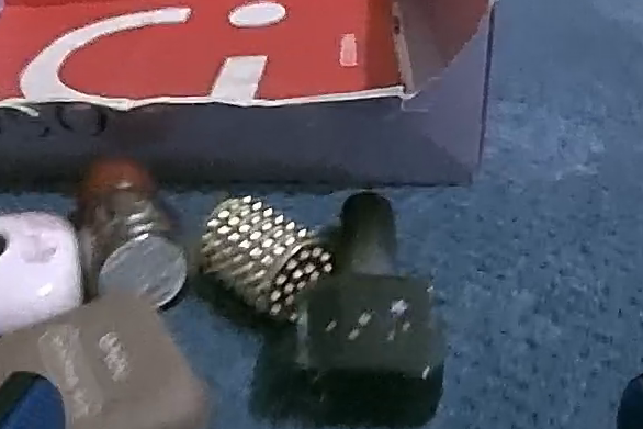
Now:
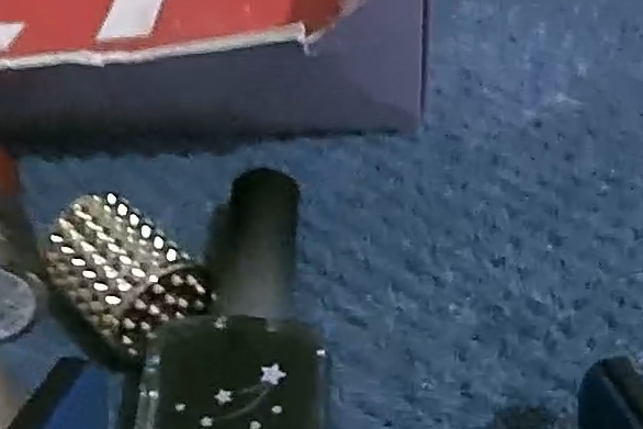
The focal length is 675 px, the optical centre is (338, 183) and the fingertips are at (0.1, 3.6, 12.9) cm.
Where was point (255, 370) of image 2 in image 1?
[387, 303]
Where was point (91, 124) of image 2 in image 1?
[208, 171]
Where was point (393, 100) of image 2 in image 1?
[459, 156]
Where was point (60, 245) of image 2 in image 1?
[217, 227]
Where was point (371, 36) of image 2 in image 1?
[448, 103]
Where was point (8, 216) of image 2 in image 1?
[163, 209]
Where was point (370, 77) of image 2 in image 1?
[445, 135]
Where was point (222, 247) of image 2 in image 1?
[339, 243]
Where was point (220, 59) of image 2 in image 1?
[331, 109]
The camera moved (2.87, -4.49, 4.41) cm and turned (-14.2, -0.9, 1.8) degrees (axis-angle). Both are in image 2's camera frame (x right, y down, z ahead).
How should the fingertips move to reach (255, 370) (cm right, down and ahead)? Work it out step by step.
Match in image 1: (387, 303)
Lens distortion: small
Without the rotation = (387, 303) rotated by (14.2, 0.9, -1.8) degrees = (398, 133)
Parallax in y = 133 - 370 = -237 px
Pixels from centre = 133 - 183 = -50 px
Depth = (focal length * move down - pixels from centre * move ahead) / parallax = (675 * (-4.49) - (-50) * 4.41) / (-237) = (-3030.75 - (-220.5)) / (-237) = -2810.25 / (-237) = 11.9 cm
Right of the camera = (x - centre x) * depth / focal length = (255 - 338) * 11.9 / 675 = -1.5 cm
Down from the camera = (y - centre y) * depth / focal length = (370 - 183) * 11.9 / 675 = 3.3 cm
From the fingertips = (right, down, depth) - fingertips = (-1.5, 3.3, 11.9) - (0.1, 3.6, 12.9) = (-1.6, -0.3, -1.0) cm
Would closing now pinch that exact spot? yes
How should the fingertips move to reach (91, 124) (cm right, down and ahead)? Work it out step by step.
Match in image 1: (208, 171)
Lens distortion: too large to triangulate
Estimated depth ≈ 17.7 cm
Right of the camera ≈ -6.8 cm
Down from the camera ≈ -1.6 cm
From the fingertips = (right, down, depth) - fingertips = (-6.8, -1.6, 17.7) - (0.1, 3.6, 12.9) = (-6.9, -5.2, 4.8) cm
Would closing now pinch that exact spot? no
